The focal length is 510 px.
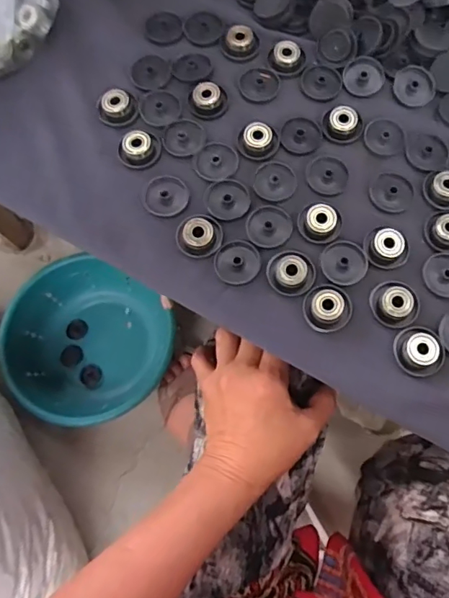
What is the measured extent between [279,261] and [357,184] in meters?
0.090

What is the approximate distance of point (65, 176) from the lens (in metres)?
0.402

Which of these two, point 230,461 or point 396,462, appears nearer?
point 230,461

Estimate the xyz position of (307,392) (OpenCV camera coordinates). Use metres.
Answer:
(0.068, 0.075, 0.408)

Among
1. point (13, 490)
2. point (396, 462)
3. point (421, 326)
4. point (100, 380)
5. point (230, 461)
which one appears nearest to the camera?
point (421, 326)

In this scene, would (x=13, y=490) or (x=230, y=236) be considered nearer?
(x=230, y=236)

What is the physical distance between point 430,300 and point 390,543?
209 millimetres

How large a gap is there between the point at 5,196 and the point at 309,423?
0.964ft

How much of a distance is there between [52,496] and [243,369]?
16.95 inches

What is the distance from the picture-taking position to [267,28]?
1.405ft

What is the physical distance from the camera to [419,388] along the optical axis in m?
0.342

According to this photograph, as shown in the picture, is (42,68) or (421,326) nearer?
(421,326)

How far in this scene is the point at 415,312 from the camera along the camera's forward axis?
1.143 feet

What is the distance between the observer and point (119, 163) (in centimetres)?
40.2

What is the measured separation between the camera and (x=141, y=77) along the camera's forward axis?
1.388ft

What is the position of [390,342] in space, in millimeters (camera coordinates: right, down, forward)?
(116, 30, 347)

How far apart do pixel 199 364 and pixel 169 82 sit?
0.237 meters

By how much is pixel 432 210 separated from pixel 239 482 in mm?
249

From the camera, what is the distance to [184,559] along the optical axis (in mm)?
342

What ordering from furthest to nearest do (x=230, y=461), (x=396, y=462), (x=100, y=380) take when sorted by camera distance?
(x=100, y=380)
(x=396, y=462)
(x=230, y=461)

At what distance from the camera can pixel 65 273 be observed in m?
0.834

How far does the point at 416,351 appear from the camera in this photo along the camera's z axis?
33.1 centimetres

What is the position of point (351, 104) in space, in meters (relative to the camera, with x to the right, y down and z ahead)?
(0.104, -0.159, 0.402)
